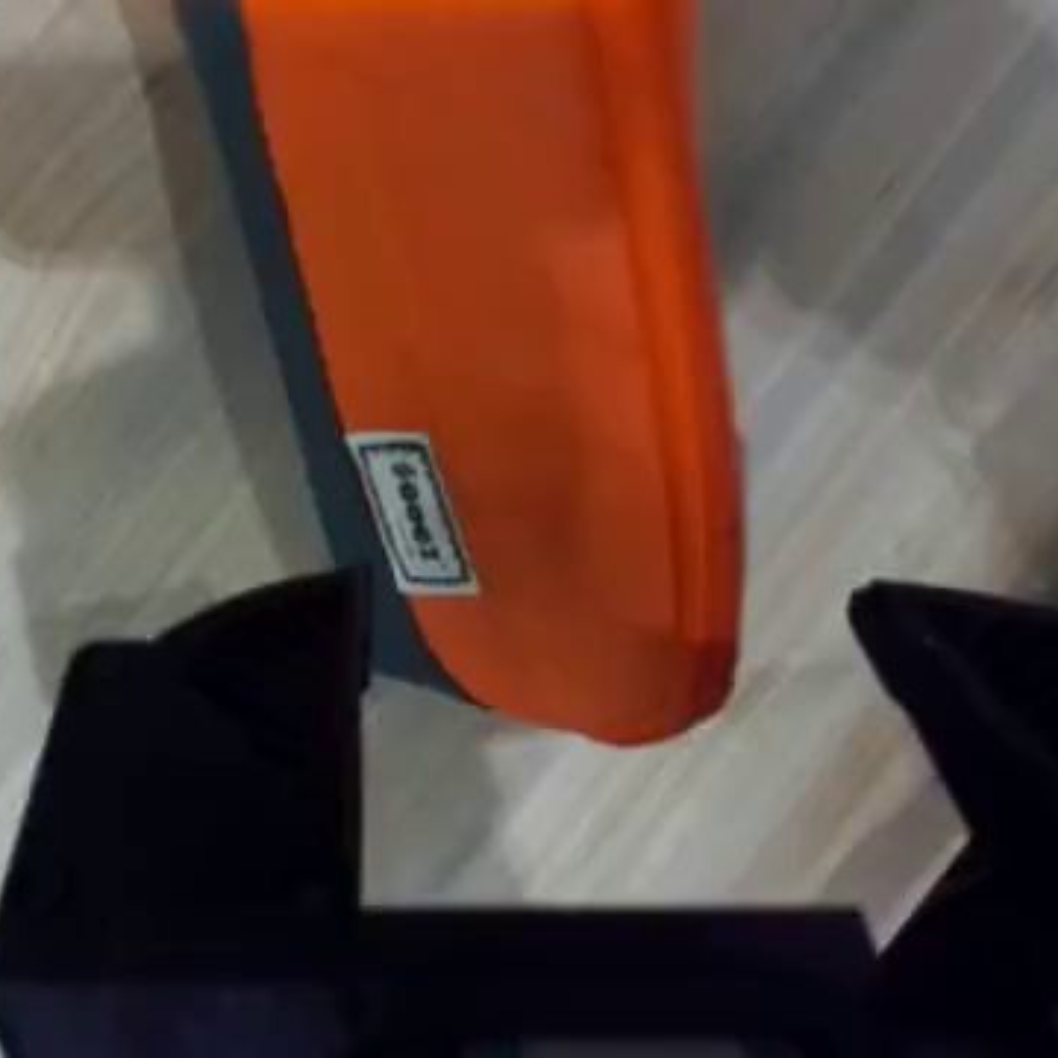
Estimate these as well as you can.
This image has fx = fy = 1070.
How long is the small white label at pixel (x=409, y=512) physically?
Roughly 38 mm.

